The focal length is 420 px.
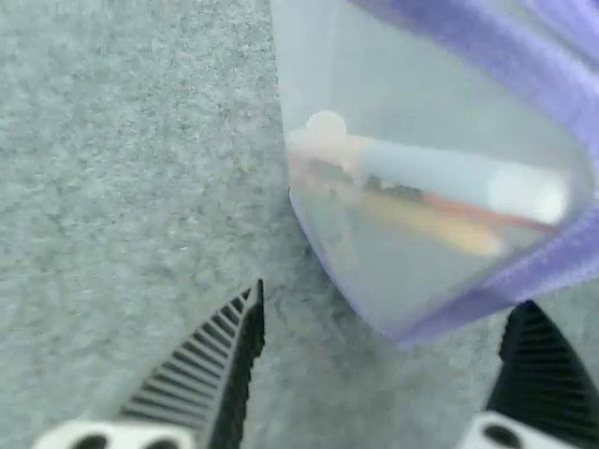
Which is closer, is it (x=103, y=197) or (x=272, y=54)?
(x=103, y=197)

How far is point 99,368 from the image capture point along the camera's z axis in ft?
0.847

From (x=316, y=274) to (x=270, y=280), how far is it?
3.1cm

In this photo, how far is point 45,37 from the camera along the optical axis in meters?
0.299

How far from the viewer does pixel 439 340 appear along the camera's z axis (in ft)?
0.893

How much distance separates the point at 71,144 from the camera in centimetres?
28.5

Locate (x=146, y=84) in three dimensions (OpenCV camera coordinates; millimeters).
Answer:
(-106, -99, 297)

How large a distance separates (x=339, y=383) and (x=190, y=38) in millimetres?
259

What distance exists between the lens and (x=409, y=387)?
10.47 inches

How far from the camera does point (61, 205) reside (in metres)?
0.276

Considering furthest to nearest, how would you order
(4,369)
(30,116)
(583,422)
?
(30,116)
(4,369)
(583,422)

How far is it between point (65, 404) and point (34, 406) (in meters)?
0.018

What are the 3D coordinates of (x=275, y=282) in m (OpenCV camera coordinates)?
(-0.015, 0.038, 0.275)

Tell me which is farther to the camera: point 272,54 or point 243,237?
point 272,54

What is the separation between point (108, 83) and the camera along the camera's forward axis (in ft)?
0.969

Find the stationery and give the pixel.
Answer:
[439,193]

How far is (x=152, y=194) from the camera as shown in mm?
282

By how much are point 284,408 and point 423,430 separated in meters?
0.086
